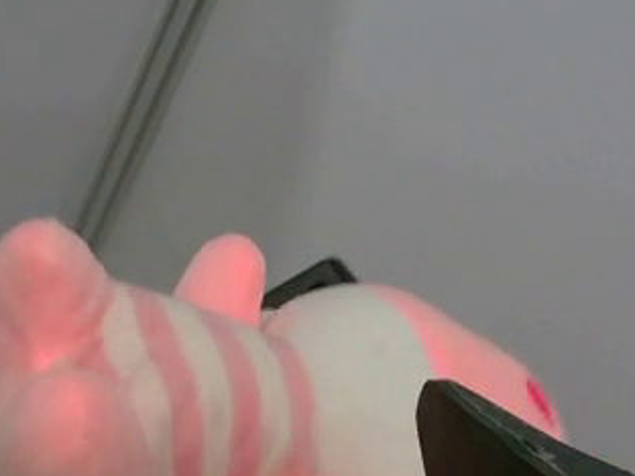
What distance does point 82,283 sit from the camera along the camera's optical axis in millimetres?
195

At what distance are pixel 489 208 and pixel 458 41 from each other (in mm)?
115

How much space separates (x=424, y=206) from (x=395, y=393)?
37.4cm

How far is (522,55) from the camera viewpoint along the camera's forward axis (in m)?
0.529

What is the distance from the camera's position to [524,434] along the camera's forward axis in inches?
4.67

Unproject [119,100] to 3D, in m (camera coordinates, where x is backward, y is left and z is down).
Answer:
(-0.791, 0.199, -0.138)

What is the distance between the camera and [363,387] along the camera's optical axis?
0.214 metres

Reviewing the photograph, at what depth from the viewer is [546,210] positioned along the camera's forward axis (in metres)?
0.516

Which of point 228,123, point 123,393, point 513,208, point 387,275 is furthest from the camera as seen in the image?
point 228,123

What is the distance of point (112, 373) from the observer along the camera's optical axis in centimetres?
18.2

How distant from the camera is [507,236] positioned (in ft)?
1.750

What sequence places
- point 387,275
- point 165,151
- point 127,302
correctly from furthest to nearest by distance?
point 165,151
point 387,275
point 127,302

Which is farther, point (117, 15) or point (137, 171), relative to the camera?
point (137, 171)

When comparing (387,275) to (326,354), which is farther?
(387,275)

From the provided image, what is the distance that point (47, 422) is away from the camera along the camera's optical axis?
0.159 m

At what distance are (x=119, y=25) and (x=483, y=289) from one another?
418 millimetres

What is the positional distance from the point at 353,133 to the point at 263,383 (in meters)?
0.438

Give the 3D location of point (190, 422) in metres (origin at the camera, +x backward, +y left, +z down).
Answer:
(-0.182, 0.030, 0.043)

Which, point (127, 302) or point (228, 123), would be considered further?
point (228, 123)

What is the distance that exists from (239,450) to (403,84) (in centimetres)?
44.1

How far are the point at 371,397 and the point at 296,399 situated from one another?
2.0cm

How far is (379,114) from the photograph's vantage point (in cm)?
60.7

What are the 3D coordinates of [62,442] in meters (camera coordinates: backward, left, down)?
(-0.157, 0.053, 0.042)
